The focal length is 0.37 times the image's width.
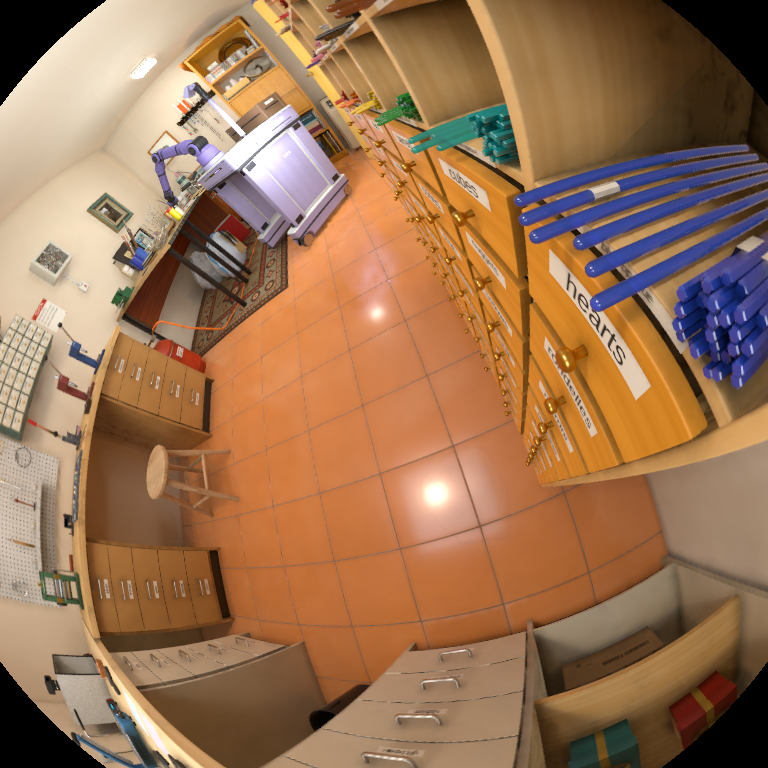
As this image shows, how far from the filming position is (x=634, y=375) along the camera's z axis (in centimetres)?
9.6

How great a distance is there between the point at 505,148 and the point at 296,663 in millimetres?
1584

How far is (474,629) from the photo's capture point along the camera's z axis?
0.689m

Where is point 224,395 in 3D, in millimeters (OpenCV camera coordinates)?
(-1087, 78, 1738)

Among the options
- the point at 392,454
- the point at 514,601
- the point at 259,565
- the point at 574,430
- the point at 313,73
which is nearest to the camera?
the point at 574,430

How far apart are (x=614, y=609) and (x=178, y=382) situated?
239.5 centimetres

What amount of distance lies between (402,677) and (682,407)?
35.67 inches

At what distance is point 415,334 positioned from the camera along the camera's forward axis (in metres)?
1.223

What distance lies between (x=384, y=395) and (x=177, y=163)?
3.832 m

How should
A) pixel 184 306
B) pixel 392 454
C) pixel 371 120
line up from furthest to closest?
pixel 184 306 → pixel 392 454 → pixel 371 120

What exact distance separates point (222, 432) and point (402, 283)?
1.414 meters

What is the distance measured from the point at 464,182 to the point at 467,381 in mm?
903

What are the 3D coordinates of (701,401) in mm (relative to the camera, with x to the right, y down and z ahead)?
(143, 8, 70)

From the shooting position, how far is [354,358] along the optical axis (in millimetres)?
1326

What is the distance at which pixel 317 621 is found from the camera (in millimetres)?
921

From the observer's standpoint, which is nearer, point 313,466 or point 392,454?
point 392,454

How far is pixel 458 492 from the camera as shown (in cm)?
91.4

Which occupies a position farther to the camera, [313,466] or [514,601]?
[313,466]

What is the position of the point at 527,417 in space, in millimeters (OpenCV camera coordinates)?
(283, 66, 512)

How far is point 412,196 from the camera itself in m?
0.523

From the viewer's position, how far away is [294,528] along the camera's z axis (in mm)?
1141

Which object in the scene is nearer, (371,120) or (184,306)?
(371,120)

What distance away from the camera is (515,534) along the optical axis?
0.775 metres
